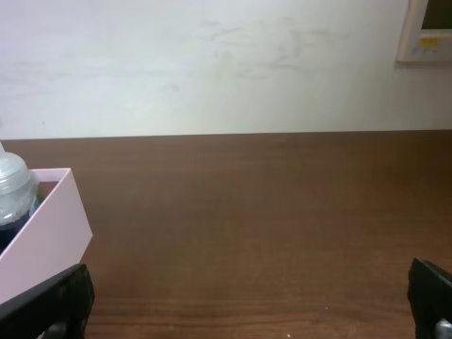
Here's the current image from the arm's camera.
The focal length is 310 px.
How much left-right adjustment before the fingers are lined up with the bottle at (2,184) (cm)? Just the number. Use signs: + is right. Answer: -19.7
How far does the TCP still need to travel forward to reach the level of the bottle at (2,184) (cm)? Just the number. Answer: 14.9
